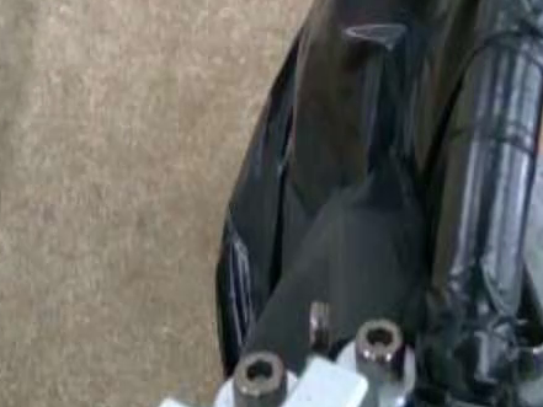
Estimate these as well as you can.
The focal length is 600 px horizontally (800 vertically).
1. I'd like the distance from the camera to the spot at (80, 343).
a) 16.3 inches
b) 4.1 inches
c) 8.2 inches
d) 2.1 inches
a
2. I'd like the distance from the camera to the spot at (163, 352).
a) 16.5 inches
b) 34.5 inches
a
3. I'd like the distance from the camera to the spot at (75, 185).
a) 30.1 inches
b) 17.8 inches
b
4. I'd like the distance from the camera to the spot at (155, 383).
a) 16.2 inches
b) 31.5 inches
a
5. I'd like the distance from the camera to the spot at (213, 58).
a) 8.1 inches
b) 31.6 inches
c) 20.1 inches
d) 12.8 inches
c
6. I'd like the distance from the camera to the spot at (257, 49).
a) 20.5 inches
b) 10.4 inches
a
